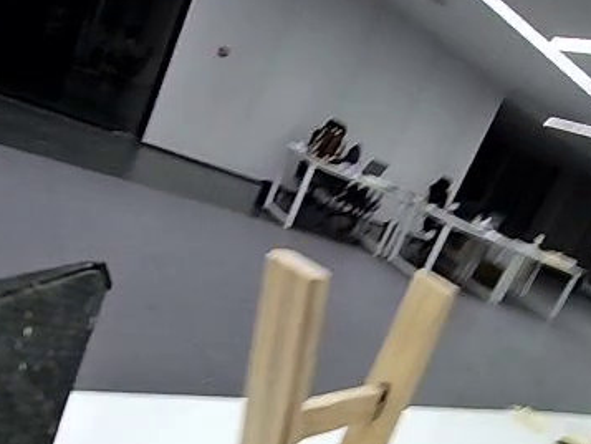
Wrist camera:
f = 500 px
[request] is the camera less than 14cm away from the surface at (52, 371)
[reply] yep
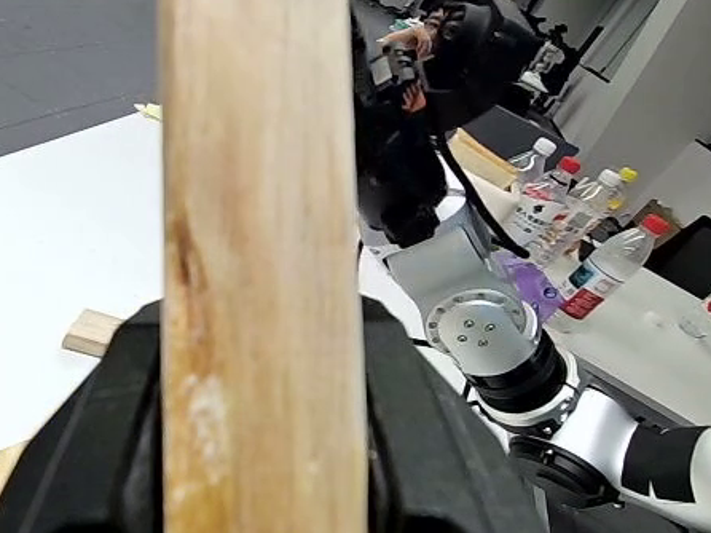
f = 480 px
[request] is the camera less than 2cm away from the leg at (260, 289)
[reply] nope
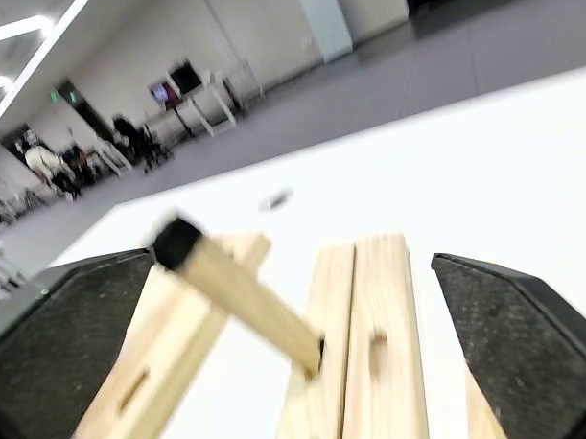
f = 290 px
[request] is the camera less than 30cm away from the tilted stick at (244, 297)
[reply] yep
